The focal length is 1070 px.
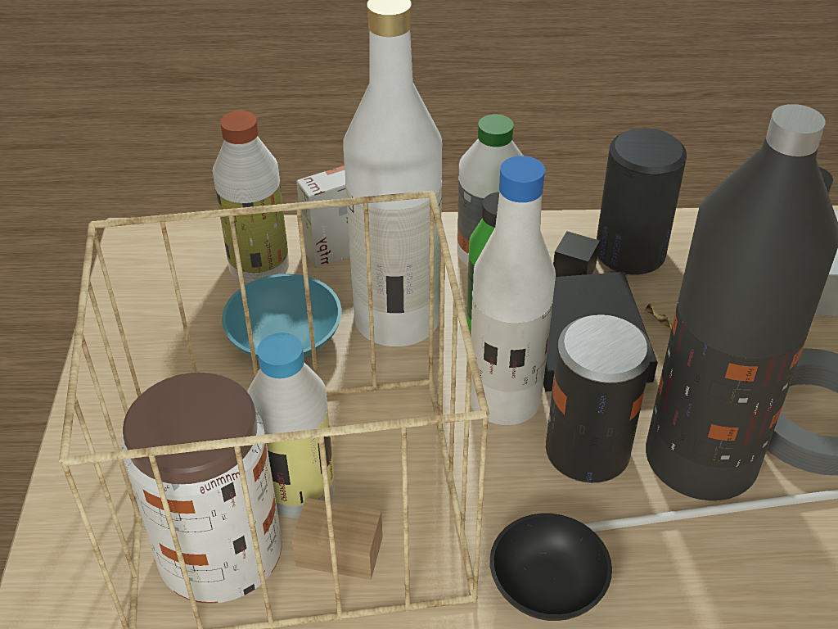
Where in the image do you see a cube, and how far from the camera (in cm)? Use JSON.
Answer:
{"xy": [575, 255], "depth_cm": 96.2}

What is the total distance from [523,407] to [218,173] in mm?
323

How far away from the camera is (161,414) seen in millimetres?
677

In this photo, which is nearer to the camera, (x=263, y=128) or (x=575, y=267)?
(x=575, y=267)

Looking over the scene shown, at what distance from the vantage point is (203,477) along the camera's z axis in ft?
2.140

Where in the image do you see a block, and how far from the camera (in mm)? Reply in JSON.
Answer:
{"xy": [349, 536], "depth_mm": 748}

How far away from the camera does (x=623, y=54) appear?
8.944 ft

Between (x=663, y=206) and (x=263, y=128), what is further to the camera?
(x=263, y=128)

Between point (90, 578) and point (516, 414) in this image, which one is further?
point (516, 414)

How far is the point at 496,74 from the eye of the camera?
266.2 cm

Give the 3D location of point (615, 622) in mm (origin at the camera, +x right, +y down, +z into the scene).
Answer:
(135, 211, 737)

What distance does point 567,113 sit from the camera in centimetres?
253.7

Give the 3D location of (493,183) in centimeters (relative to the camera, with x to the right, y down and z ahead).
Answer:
(6.4, -11.2, 92.5)

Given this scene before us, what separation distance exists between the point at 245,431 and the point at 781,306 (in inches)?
13.46

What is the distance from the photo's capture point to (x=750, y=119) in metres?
2.514

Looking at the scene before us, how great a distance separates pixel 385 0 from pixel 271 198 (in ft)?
0.785

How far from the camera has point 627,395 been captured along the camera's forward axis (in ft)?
2.464

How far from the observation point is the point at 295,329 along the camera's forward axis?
93.6cm

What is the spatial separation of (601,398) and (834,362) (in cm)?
24.9
